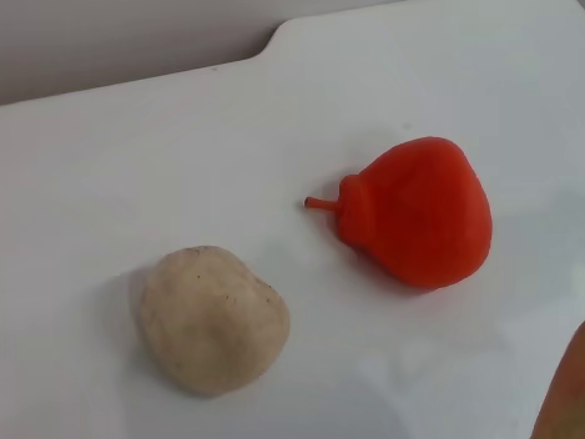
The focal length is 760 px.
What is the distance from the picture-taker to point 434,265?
40.1 cm

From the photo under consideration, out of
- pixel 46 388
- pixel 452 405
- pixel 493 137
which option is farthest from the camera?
pixel 493 137

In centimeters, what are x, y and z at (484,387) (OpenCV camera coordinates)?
(10.4, 9.1, 41.1)

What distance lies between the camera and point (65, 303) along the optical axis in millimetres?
322

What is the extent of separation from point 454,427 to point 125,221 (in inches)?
7.64

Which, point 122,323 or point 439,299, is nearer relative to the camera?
point 122,323

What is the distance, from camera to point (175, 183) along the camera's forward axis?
15.21 inches

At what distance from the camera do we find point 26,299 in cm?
31.5

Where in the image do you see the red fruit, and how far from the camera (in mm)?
(424,212), 395 mm

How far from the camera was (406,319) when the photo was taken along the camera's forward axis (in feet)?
1.344

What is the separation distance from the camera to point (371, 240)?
409 mm

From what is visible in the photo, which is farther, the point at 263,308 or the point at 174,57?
the point at 174,57

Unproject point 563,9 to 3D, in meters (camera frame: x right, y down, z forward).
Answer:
(0.254, -0.197, 0.725)

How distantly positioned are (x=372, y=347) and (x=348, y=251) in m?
0.058

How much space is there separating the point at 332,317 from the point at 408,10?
0.992 feet

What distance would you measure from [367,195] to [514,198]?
154mm

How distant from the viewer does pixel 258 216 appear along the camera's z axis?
40.1cm

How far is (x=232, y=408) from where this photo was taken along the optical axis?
0.331m
